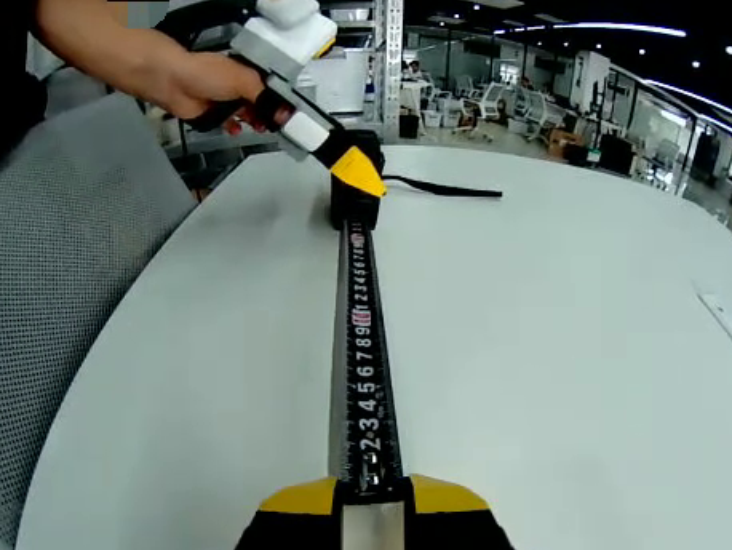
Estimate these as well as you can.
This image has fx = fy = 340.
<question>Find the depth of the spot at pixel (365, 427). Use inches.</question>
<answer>5.1 inches</answer>
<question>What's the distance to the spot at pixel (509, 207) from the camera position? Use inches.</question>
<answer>15.0 inches</answer>
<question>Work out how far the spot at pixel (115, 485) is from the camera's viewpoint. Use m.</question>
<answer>0.113 meters</answer>
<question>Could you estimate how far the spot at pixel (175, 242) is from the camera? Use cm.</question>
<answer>31.5 centimeters</answer>
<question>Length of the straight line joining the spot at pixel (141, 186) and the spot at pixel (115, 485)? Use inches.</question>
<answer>12.6 inches</answer>
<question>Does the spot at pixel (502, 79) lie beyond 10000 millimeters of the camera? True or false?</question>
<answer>false</answer>
